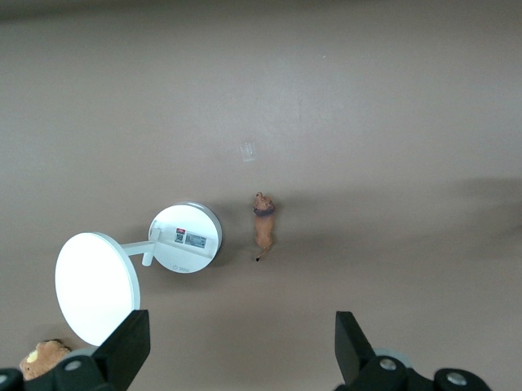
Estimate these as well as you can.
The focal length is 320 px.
Operator: Tell me the sideways offset of the sticker at pixel 192,239 relative to the end effector.
Robot: left 4.3 inches
Operator: How far past the fingertips, in the pointing direction, is the sticker at pixel 192,239?
Robot: 14.2 inches
